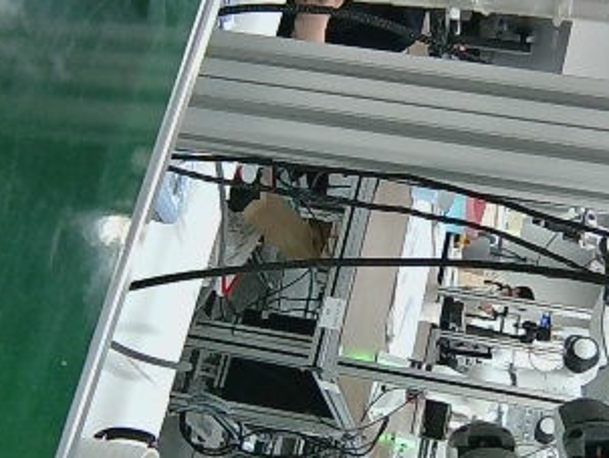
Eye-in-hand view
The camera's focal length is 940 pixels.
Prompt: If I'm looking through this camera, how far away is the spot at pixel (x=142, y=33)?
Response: 29.8 centimeters

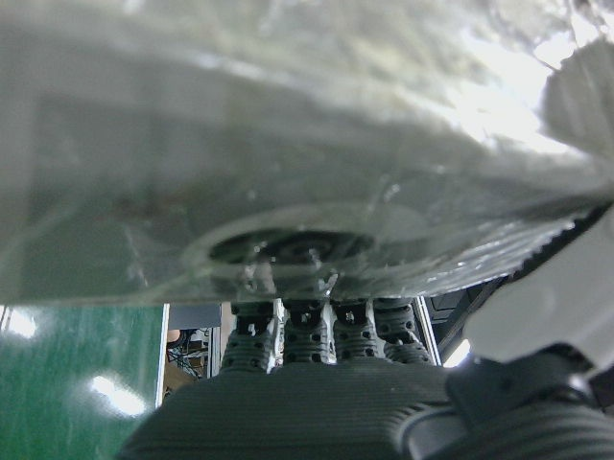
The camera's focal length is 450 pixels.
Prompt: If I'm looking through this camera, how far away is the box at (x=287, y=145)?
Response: 6.8 centimeters

